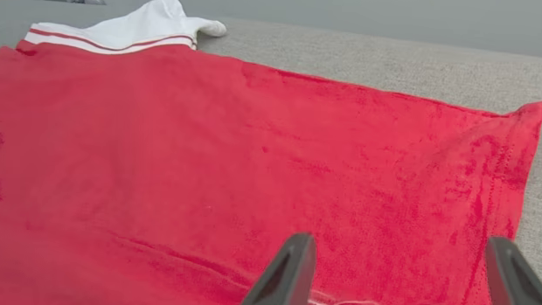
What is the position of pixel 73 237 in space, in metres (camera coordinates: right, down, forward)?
(-0.105, 0.047, 0.261)

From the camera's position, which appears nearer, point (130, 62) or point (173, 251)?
point (173, 251)

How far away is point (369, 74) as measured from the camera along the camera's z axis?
33.6 cm

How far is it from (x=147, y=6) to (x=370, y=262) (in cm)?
35.9

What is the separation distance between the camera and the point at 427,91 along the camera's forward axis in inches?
12.03

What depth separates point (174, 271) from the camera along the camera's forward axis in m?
0.225

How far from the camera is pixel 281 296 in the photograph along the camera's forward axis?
0.275ft

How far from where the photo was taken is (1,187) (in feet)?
1.013

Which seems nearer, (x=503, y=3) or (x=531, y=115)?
(x=531, y=115)

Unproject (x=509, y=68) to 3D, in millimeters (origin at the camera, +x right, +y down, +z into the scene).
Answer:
(189, -70, 321)

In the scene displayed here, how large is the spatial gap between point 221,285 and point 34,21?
430 mm

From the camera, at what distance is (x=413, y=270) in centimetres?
19.1

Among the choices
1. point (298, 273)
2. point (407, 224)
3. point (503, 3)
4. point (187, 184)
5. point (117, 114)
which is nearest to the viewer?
point (298, 273)

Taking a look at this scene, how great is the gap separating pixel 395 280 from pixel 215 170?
0.431 feet

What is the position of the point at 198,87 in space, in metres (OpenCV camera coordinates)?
(-0.050, -0.046, 0.342)

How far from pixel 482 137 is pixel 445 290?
0.318ft

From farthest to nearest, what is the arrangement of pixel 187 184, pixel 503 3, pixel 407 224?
pixel 503 3, pixel 187 184, pixel 407 224

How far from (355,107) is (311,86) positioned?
40mm

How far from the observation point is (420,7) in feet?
1.880

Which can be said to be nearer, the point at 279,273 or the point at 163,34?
the point at 279,273

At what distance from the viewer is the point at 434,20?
57.2 centimetres

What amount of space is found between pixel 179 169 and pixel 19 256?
0.307 ft

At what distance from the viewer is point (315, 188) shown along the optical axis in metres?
0.245
